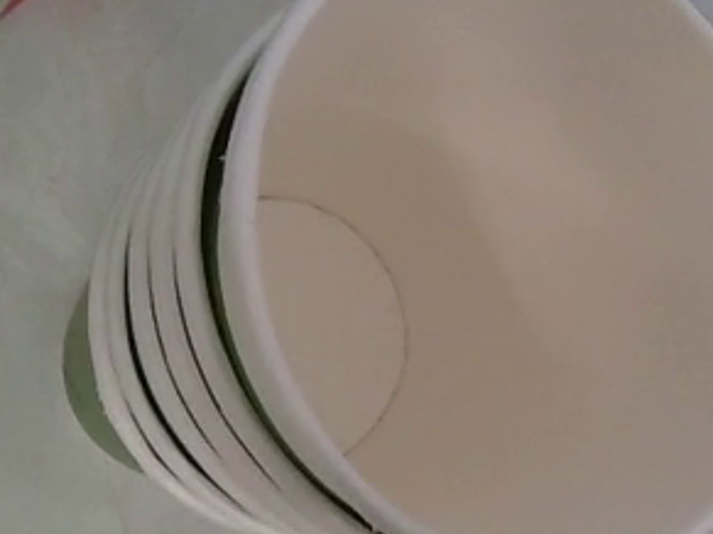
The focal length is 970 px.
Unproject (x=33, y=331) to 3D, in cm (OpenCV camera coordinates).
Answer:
(-8.9, 1.8, 27.7)

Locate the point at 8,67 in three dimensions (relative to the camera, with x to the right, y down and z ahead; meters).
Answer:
(-0.097, -0.056, 0.287)

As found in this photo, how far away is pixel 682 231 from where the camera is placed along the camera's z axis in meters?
0.172

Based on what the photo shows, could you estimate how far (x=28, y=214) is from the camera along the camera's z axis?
28.2 cm

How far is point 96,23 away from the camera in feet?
0.987

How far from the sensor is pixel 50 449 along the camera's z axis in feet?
0.894

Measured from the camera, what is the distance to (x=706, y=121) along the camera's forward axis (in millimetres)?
165

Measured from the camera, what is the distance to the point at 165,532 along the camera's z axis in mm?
282

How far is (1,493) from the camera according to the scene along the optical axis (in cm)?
26.6

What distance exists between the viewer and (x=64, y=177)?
289 millimetres

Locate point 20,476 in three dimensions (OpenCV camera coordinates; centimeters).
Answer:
(-9.0, 5.7, 26.8)

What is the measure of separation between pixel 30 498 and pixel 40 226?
0.248 ft

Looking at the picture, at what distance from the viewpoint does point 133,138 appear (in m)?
0.299
